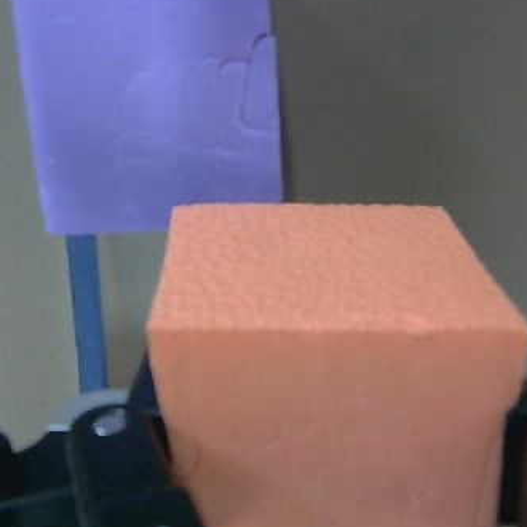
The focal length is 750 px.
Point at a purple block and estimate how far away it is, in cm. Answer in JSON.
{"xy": [149, 67], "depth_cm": 17.4}
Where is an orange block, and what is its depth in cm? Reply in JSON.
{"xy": [340, 350], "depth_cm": 11.4}
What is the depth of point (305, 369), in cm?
11.5
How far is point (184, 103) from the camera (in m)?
0.176
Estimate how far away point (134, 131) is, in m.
0.177
